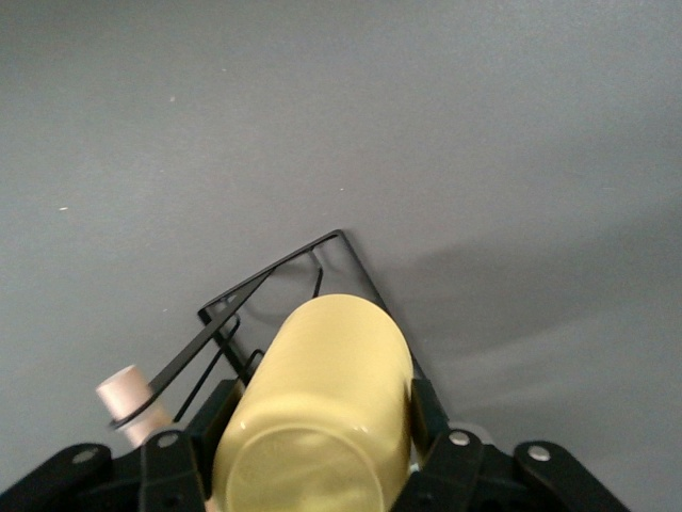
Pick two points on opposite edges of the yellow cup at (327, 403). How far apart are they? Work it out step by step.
Physical size ≈ 5.6 cm
Endpoints: (240, 403), (407, 403)
Apparent size = 407 - 240 = 167 px
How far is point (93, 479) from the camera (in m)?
0.102
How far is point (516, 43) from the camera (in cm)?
26.3
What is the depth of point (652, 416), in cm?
31.7
